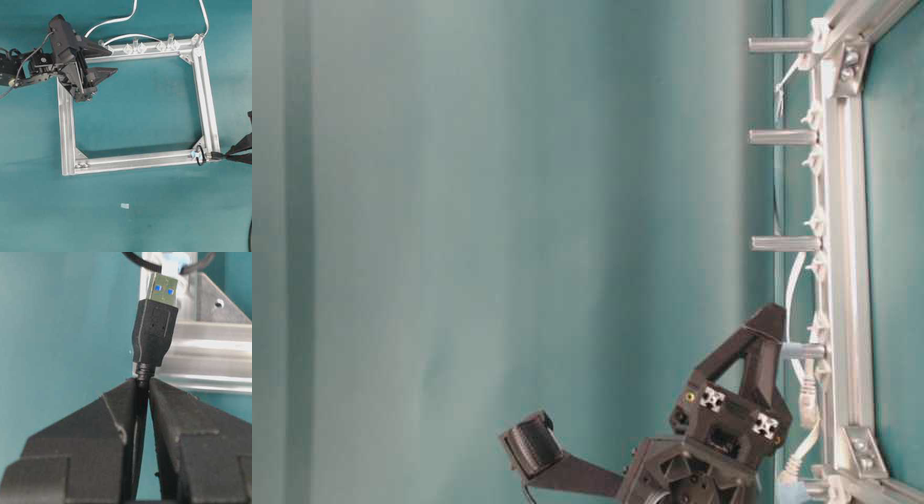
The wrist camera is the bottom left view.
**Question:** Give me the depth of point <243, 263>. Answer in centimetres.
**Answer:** 23.9 cm.

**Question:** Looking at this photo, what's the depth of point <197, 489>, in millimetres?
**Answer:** 67 mm.

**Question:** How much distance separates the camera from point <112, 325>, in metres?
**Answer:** 0.230 m.

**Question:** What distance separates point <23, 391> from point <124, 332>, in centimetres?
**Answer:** 6.7 cm.

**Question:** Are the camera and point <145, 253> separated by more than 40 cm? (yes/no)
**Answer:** No.

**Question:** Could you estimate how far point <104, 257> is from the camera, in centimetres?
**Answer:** 24.3 cm.

